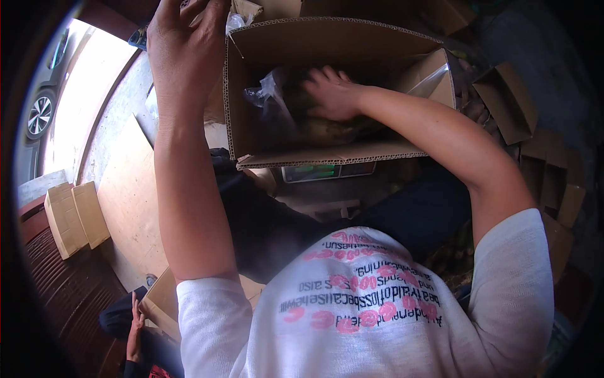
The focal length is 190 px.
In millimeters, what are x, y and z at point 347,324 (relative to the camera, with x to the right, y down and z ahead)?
(34, 149, 172)

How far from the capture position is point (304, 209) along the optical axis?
2.181 feet

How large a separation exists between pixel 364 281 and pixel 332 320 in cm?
6.6

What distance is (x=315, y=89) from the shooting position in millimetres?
310

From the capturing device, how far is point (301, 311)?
183mm

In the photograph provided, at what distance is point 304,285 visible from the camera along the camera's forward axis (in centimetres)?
21.8

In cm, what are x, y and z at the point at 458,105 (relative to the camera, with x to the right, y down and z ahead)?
(58.6, -33.9, 58.4)

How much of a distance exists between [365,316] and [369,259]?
82mm

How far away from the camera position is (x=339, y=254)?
27.3 cm

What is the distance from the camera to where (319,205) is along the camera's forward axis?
26.39 inches

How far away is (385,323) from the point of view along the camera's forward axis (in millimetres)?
159

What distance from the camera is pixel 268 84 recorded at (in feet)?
0.629

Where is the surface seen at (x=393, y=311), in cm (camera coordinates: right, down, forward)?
(8.0, 12.8, 16.0)

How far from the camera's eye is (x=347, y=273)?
9.07 inches
